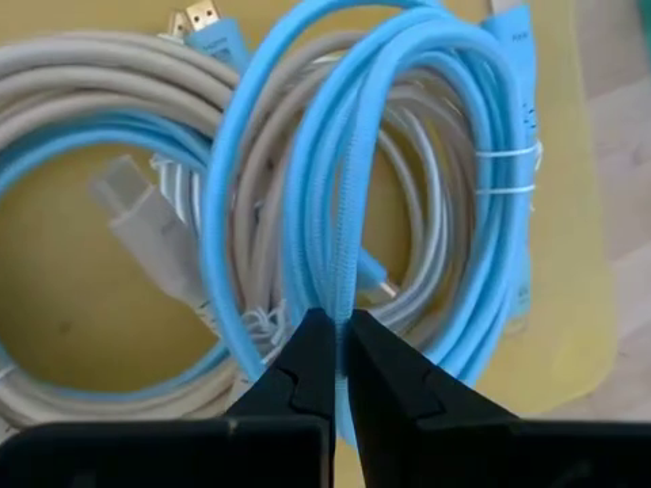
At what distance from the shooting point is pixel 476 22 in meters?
0.212

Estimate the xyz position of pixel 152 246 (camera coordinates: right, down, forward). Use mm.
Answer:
(-61, 1, 151)

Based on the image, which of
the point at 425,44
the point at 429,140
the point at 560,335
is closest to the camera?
the point at 425,44

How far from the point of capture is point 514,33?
0.570 feet

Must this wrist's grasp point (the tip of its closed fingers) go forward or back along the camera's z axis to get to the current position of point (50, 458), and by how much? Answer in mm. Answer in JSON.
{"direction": "back", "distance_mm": 75}

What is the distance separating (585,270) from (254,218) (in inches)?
7.74

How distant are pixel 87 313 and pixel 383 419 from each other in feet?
0.443

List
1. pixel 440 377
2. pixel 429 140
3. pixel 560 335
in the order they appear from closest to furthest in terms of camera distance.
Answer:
1. pixel 440 377
2. pixel 429 140
3. pixel 560 335

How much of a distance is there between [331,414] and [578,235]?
227 mm

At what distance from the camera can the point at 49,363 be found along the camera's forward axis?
6.25 inches

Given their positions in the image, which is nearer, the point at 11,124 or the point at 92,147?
the point at 11,124

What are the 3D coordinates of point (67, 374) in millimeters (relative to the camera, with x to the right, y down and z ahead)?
(-100, 50, 161)

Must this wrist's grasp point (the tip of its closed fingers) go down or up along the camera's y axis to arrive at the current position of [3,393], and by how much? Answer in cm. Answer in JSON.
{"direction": "down", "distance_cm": 2.5}

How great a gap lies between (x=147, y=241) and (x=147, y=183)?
2.4 cm

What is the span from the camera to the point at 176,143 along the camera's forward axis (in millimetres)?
151

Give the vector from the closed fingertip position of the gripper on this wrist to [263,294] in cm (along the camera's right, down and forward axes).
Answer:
(-2.2, -0.4, 2.8)

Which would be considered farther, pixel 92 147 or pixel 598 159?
pixel 598 159

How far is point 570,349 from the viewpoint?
9.72 inches

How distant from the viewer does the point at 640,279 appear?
0.263m

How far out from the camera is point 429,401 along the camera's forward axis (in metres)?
0.064

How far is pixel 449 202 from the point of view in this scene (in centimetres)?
18.9

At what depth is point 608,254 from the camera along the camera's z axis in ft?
0.830

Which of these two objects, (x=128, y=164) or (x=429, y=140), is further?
(x=429, y=140)

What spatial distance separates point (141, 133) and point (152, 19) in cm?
5.2

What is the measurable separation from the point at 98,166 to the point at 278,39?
0.088 metres

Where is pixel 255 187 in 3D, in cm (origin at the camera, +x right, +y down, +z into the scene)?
(-2.3, -1.8, 14.0)

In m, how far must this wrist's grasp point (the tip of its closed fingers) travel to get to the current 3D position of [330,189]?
0.035
